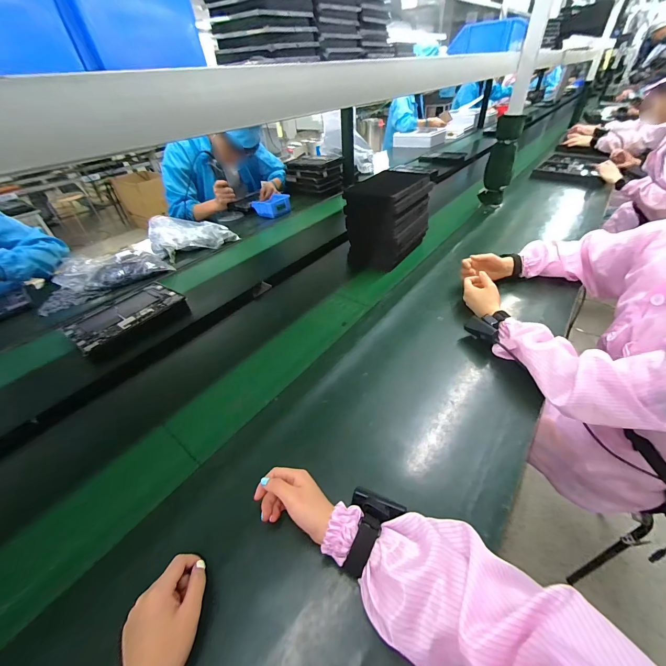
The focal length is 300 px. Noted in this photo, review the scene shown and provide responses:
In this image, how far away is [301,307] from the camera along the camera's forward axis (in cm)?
93.5

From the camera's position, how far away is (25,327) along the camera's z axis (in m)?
0.878

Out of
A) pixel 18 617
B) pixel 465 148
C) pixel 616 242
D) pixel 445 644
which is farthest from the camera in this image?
pixel 465 148

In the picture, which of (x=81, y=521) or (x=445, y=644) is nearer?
(x=445, y=644)

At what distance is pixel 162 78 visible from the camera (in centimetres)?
25.2

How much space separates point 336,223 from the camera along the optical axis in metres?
1.197

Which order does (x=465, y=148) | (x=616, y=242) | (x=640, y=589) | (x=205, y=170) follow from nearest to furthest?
1. (x=616, y=242)
2. (x=640, y=589)
3. (x=205, y=170)
4. (x=465, y=148)

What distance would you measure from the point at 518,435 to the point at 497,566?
228mm

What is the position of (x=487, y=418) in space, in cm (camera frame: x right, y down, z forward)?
(26.4, 14.6, 51.1)

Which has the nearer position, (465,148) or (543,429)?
(543,429)

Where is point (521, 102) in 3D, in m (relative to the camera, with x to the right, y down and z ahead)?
(0.587, -0.719, 0.929)

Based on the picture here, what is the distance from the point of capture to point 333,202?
48.35 inches

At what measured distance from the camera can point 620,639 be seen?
22.6 cm

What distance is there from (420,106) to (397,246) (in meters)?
2.039

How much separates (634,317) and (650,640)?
34.02 inches

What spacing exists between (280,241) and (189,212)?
1.405 feet

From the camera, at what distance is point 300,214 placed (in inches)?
48.86

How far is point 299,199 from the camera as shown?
1311 mm

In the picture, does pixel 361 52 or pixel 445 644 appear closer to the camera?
pixel 445 644

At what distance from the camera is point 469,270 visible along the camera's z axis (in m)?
0.729

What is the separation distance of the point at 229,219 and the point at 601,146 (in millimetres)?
1953

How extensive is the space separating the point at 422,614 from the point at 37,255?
1204 millimetres

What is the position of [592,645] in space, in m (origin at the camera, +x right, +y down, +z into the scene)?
(0.196, 0.236, 0.225)
